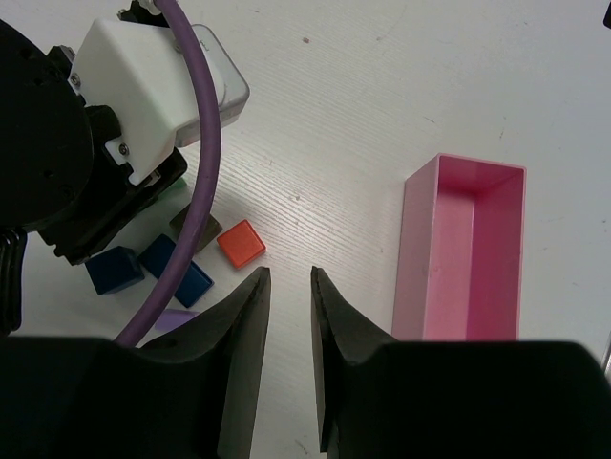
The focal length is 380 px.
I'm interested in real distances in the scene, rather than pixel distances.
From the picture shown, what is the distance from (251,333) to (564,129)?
41.4 centimetres

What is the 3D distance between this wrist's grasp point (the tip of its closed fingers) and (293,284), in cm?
18.4

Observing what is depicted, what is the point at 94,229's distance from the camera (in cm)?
20.7

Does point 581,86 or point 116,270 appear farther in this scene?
point 581,86

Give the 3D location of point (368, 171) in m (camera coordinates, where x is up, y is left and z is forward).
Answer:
(0.060, -0.059, 0.353)

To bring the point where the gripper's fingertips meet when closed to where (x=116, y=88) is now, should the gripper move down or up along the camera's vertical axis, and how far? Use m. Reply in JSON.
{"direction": "up", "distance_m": 0.079}

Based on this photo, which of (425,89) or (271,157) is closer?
(271,157)

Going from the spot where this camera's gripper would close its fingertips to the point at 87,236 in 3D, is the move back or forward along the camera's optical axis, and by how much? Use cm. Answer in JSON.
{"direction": "forward", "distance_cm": 6.0}

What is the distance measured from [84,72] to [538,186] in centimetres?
39.0

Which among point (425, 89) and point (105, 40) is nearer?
point (105, 40)

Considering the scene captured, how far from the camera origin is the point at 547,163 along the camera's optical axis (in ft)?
1.23

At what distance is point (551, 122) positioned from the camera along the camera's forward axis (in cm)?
38.0

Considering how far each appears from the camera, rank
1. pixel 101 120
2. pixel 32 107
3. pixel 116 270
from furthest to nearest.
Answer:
pixel 116 270
pixel 101 120
pixel 32 107

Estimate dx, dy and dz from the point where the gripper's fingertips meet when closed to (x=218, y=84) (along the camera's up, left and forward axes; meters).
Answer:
(0.082, 0.032, 0.013)

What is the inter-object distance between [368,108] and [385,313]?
0.19m

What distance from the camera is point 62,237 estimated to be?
0.21m

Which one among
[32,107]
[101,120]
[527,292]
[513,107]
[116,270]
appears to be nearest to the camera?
[32,107]

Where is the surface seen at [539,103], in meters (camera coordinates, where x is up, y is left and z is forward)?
(0.135, -0.241, 0.381)

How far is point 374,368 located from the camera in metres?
0.04

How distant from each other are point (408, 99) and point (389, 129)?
0.124 feet

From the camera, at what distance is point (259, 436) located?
1.023 feet

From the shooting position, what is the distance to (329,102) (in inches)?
14.08

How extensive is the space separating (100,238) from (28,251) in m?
0.14

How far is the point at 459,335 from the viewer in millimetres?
339

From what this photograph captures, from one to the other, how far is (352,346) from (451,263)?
0.30 meters

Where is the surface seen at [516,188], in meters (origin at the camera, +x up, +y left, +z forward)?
(0.037, -0.169, 0.297)

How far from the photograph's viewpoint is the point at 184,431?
0.06 metres
